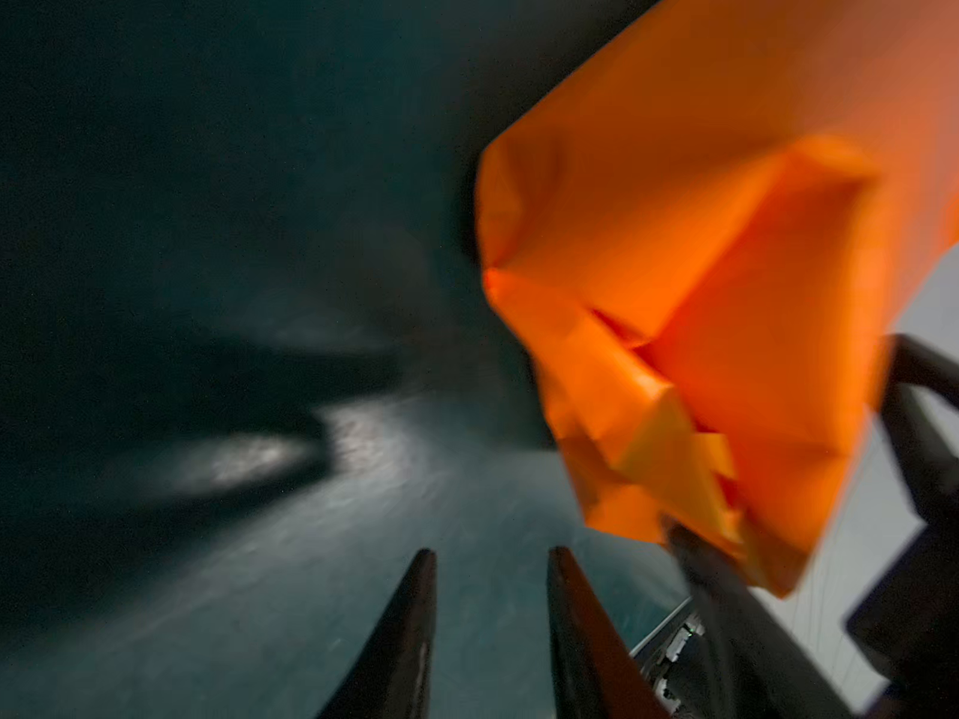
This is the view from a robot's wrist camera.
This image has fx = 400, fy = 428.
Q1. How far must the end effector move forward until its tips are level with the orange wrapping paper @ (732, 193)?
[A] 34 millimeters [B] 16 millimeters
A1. [B]

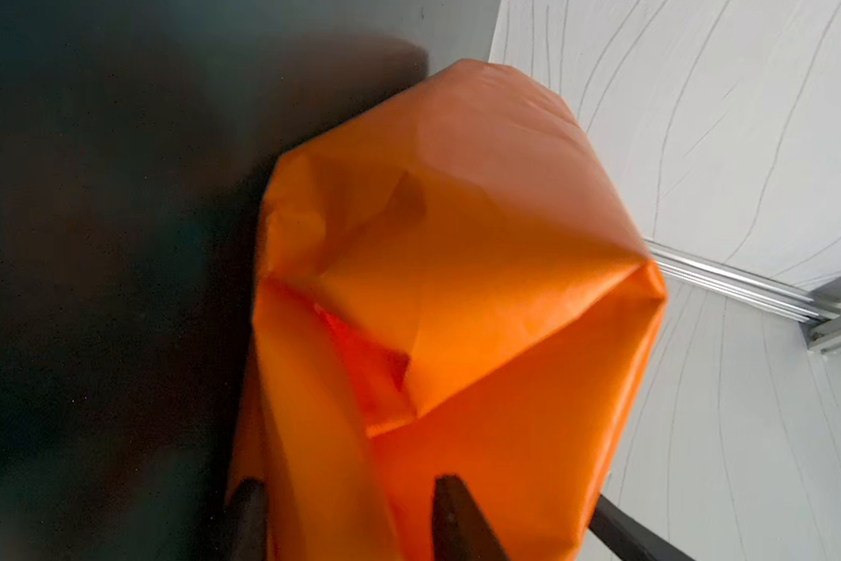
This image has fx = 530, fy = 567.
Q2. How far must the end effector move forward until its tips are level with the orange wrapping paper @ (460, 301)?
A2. 16 millimeters

